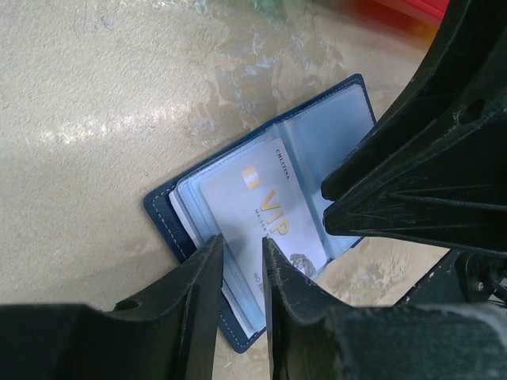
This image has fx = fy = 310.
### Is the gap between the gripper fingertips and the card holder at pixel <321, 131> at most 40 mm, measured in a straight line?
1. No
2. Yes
1

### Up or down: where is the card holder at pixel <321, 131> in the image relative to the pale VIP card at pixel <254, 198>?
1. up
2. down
1

